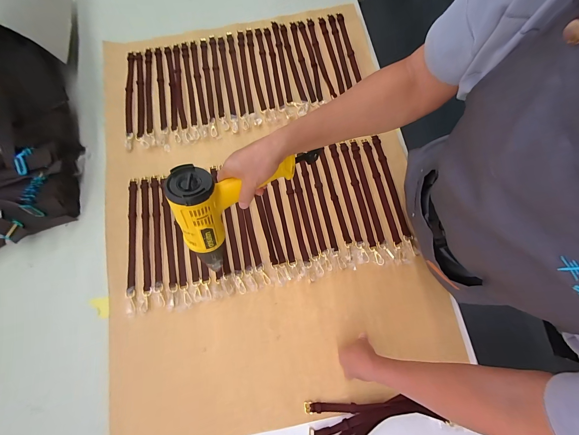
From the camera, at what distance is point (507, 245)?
0.24 metres

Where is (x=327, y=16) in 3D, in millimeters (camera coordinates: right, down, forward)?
(113, -606, 773)

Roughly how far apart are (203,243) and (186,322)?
275 mm

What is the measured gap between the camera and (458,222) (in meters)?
0.32

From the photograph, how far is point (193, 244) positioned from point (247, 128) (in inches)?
15.74

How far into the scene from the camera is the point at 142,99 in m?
0.73

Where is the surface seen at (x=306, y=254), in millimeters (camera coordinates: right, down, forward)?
(40, 90, 619)

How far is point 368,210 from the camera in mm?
647

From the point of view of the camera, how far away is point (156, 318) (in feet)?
1.92

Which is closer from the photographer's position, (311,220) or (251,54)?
(311,220)

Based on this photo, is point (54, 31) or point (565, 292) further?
point (54, 31)

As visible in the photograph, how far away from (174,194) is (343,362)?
0.45 m

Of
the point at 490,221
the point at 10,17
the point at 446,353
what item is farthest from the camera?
the point at 10,17

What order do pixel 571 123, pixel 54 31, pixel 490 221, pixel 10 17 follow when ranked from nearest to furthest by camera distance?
pixel 571 123
pixel 490 221
pixel 10 17
pixel 54 31

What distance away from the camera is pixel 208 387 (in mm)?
550

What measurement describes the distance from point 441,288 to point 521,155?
1.559 ft

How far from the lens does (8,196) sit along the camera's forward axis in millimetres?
603

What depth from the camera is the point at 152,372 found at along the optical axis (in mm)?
556

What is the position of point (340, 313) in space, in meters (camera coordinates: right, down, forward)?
(0.118, 0.224, 0.599)

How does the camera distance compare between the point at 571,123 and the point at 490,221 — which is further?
the point at 490,221

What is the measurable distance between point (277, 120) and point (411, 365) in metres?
0.62

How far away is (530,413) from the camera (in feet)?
0.85

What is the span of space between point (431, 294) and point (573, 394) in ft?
1.27
